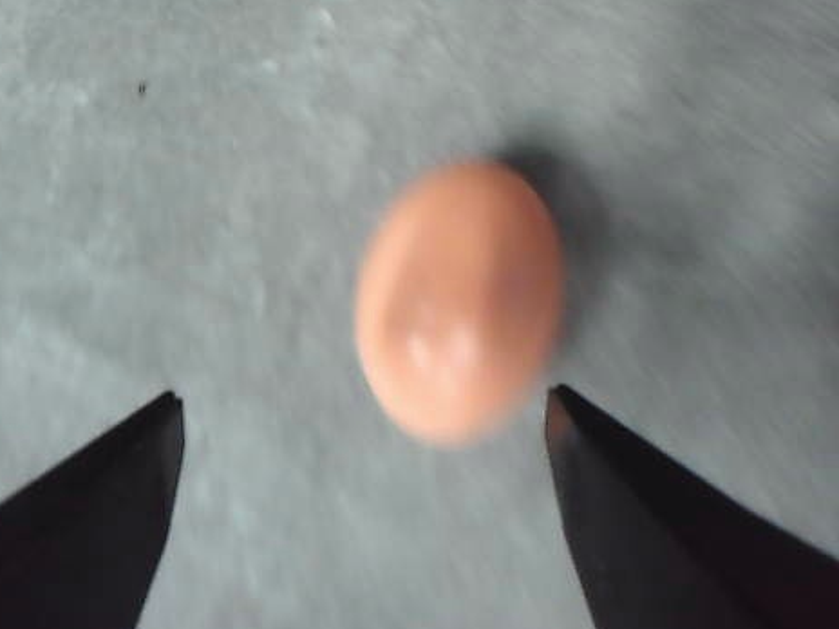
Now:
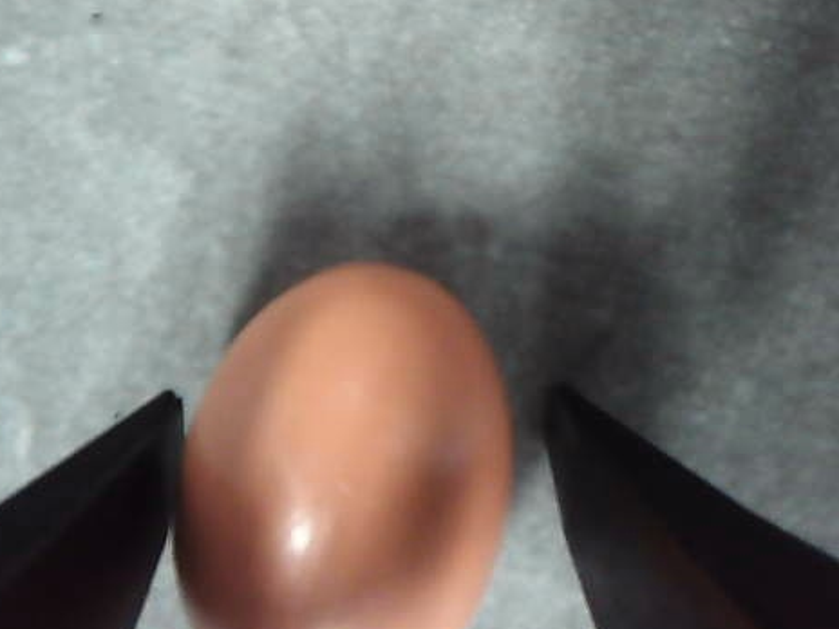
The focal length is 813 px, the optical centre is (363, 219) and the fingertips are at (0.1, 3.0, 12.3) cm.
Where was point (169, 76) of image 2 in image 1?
[361, 74]
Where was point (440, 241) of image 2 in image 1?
[525, 166]
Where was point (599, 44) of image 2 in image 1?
[628, 41]
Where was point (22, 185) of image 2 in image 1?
[269, 142]
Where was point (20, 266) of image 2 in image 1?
[264, 193]
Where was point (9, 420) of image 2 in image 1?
[252, 288]
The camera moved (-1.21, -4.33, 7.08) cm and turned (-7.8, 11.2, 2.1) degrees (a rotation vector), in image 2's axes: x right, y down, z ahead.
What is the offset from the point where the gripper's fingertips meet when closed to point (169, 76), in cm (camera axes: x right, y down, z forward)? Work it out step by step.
In image 1: (361, 74)
Lens distortion: small
With the camera's turn undone = (361, 74) rotated by (7.8, -11.2, -2.1) degrees = (189, -45)
Disparity in y = -45 - 76 = -121 px
Pixels from centre = -45 - 219 = -264 px
Depth = (focal length * move down - pixels from centre * move ahead) / disparity = (813 * (-4.33) - (-264) * 7.08) / (-121) = (-3520.29 - (-1869.12)) / (-121) = -1651.17 / (-121) = 13.6 cm
Right of the camera = (x - centre x) * depth / focal length = (169 - 363) * 13.6 / 813 = -3.2 cm
Down from the camera = (y - centre y) * depth / focal length = (76 - 219) * 13.6 / 813 = -2.4 cm
Offset = (right, down, depth) - fingertips = (-3.2, -2.4, 13.6) - (0.1, 3.0, 12.3) = (-3.3, -5.4, 1.3) cm
Would closing now pinch that exact spot? no
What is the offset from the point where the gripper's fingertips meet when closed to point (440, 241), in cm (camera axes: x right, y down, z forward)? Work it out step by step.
In image 1: (525, 166)
Lens distortion: small
With the camera's turn undone = (525, 166) rotated by (7.8, -11.2, -2.1) degrees = (361, 52)
Disparity in y = 52 - 241 = -189 px
Pixels from centre = 52 - 219 = -167 px
Depth = (focal length * move down - pixels from centre * move ahead) / disparity = (813 * (-4.33) - (-167) * 7.08) / (-189) = (-3520.29 - (-1182.36)) / (-189) = -2337.93 / (-189) = 12.4 cm
Right of the camera = (x - centre x) * depth / focal length = (440 - 363) * 12.4 / 813 = 1.2 cm
Down from the camera = (y - centre y) * depth / focal length = (241 - 219) * 12.4 / 813 = 0.3 cm
Offset = (right, down, depth) - fingertips = (1.2, 0.3, 12.4) - (0.1, 3.0, 12.3) = (1.1, -2.7, 0.1) cm
Would closing now pinch that exact spot? no
